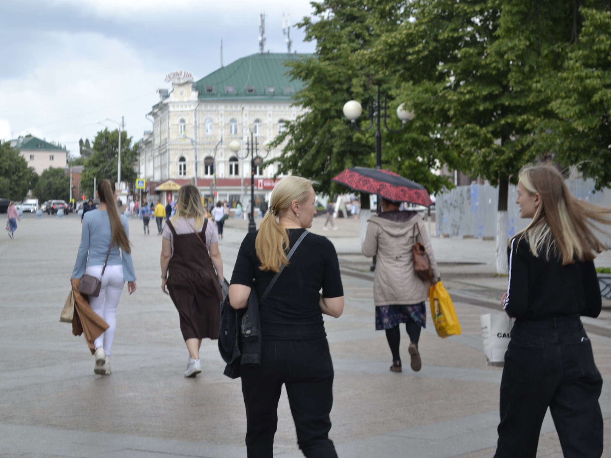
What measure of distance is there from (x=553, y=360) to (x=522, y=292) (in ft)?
1.05

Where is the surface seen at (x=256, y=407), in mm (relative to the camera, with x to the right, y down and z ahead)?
(-229, 827, 3873)

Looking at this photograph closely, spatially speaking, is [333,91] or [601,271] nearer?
[601,271]

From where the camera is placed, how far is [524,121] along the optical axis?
17.3 m

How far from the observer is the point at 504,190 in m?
19.0

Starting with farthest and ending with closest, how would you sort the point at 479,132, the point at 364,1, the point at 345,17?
the point at 345,17 > the point at 364,1 > the point at 479,132

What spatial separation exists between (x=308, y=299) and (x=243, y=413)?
259cm

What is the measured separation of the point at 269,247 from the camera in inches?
149

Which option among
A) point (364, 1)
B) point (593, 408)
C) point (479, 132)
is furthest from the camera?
point (364, 1)

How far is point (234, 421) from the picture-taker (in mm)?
5933

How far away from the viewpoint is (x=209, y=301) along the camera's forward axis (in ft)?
25.2

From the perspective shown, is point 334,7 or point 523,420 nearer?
point 523,420

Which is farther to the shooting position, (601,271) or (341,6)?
(341,6)

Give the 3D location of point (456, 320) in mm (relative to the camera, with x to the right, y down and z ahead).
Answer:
(1341, 811, 7443)

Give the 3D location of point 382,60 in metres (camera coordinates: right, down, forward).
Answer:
(1.72, -3.77, 18.67)

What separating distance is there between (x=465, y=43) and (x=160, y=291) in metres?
8.46

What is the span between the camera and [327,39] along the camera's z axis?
26.8m

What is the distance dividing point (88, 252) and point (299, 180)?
14.0ft

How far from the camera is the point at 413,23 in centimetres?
1788

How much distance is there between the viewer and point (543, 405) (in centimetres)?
371

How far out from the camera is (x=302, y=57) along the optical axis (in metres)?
26.3

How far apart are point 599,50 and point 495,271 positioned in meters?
7.71

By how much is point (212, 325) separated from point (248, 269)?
3.87m
